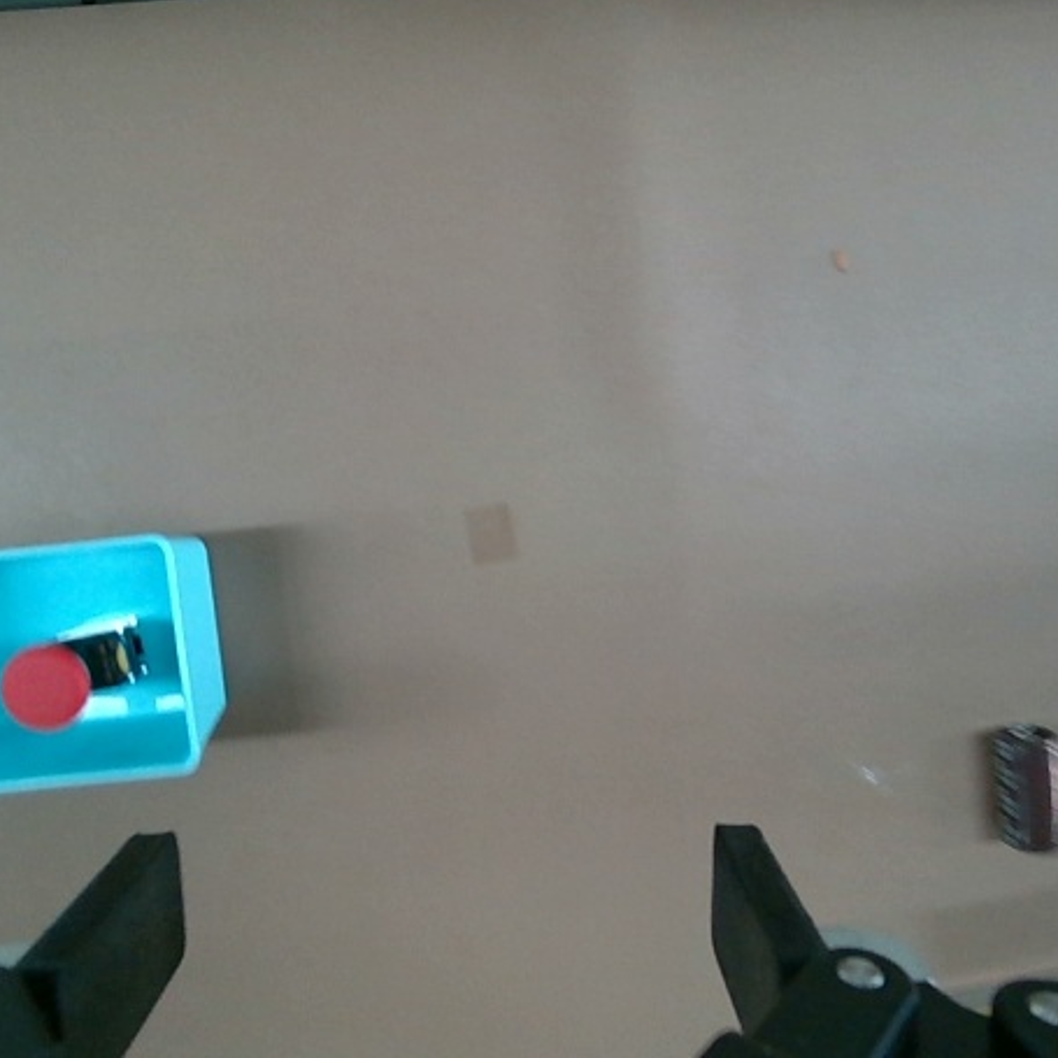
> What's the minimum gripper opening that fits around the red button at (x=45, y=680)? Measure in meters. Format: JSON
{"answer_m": 0.038}
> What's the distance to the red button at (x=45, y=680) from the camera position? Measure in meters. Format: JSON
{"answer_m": 0.393}
